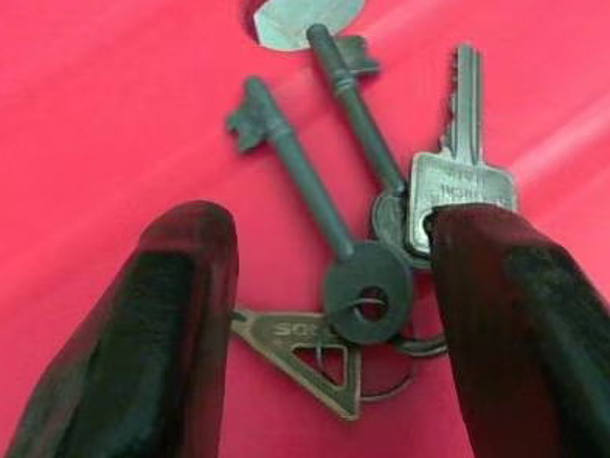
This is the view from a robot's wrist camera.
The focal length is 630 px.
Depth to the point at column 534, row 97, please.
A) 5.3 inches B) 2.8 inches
A
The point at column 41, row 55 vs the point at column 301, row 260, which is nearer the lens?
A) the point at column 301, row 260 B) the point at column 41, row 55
A
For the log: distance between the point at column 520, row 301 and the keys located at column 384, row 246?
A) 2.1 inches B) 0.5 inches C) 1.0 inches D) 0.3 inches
A
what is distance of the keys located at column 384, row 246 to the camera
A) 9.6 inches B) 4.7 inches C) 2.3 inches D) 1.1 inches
B
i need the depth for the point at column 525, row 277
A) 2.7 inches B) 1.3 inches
A
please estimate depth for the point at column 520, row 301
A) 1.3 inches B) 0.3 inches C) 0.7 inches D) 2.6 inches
D
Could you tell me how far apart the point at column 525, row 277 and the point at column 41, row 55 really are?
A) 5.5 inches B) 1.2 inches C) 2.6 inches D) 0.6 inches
A
